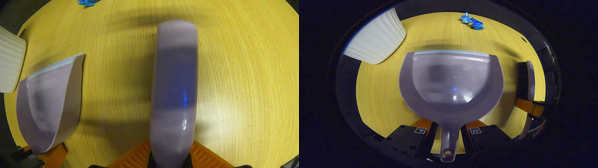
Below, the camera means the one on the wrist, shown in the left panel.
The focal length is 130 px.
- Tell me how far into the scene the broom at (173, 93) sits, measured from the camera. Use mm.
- 95 mm.
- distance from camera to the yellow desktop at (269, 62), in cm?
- 12.1 cm.
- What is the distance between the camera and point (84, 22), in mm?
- 196 mm.
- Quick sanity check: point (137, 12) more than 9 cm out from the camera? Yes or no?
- Yes.
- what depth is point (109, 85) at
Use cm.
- 16.2 cm.
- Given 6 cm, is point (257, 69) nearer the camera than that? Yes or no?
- No.
